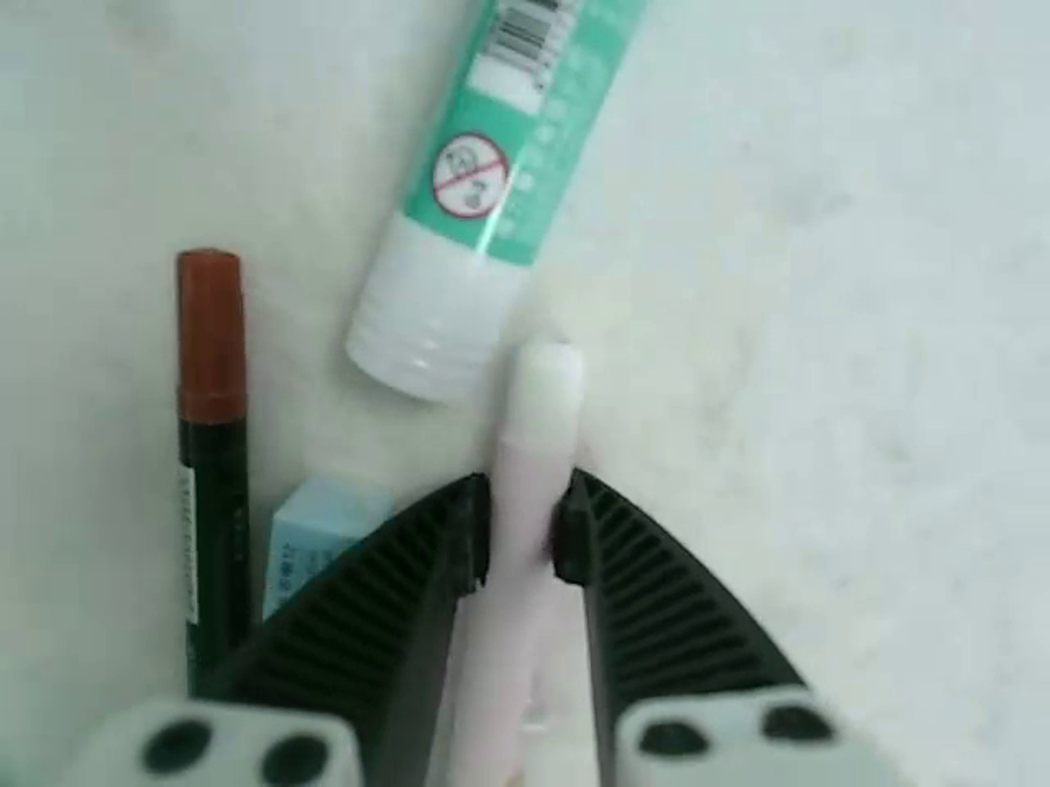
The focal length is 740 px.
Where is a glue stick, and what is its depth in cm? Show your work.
Pixel: (537, 69)
Edge pixels: (422, 151), (556, 209)
Size in the image = sqrt((556 - 422)^2 + (209 - 151)^2) = 146 px
True size: about 2.2 cm
Depth = focal length * true size / size in the image = 740 * 2.2 / 146 = 11.2 cm
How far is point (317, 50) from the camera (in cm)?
11.5
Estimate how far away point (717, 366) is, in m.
0.128
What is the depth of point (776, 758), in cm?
7.9
